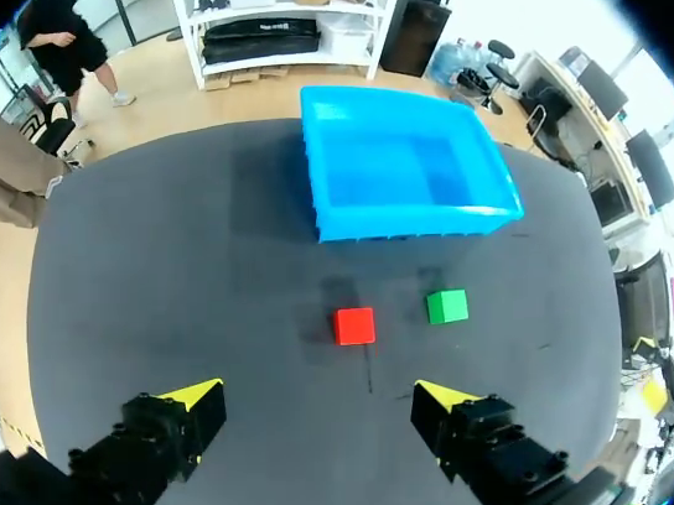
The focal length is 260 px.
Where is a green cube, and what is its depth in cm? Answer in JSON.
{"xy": [446, 307], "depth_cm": 22.2}
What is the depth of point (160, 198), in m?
0.254
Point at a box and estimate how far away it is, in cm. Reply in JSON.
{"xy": [410, 219], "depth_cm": 20.7}
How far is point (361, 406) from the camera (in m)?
0.225
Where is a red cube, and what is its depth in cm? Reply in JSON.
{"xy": [356, 324], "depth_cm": 21.5}
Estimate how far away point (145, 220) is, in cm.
24.6
